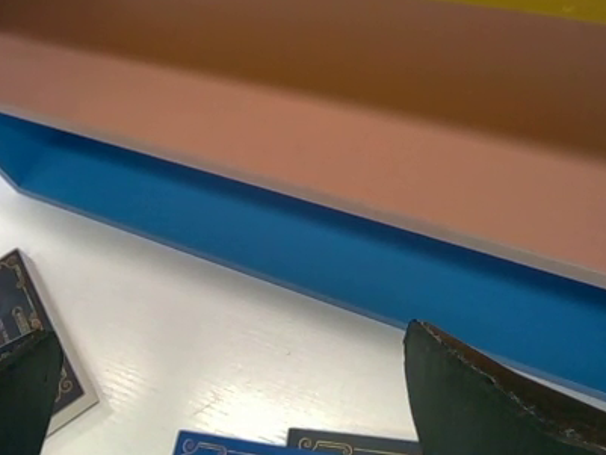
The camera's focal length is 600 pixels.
Q1. The spot at <147, 372> is less than 30 inches from camera, true? Yes or no?
A1. Yes

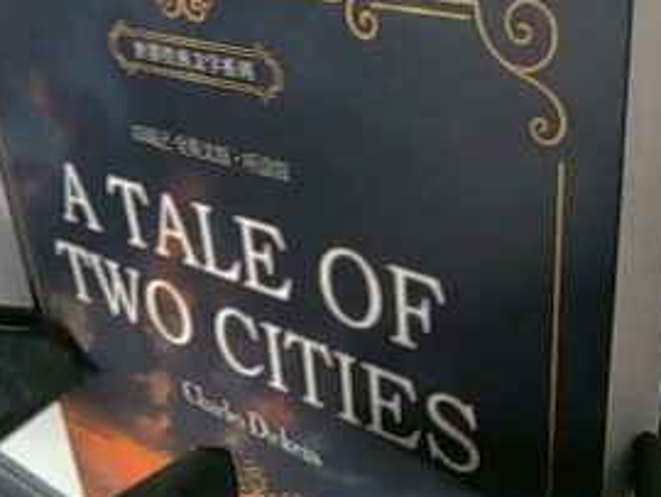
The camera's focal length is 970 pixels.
Q2. The spot at <77, 383> is less than 20 inches from camera, true? Yes or no?
A2. Yes

